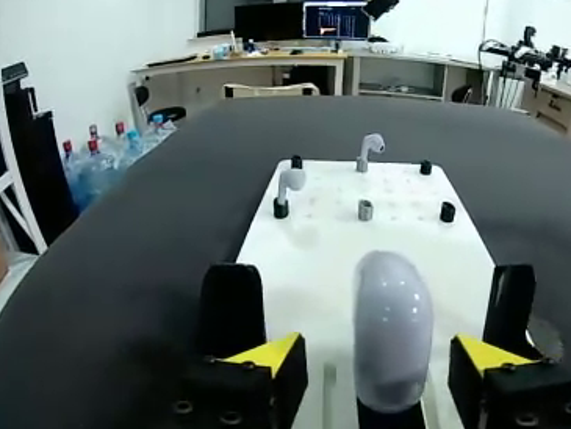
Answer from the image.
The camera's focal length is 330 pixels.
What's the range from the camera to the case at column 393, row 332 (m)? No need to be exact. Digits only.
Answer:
0.08
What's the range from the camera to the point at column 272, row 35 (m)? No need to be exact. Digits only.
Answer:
2.37
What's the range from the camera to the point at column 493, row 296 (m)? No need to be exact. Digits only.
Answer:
0.12
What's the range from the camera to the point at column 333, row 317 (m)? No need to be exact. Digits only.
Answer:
0.16
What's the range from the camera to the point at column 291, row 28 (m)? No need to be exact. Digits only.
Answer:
2.33
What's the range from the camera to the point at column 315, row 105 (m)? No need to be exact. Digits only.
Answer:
0.57
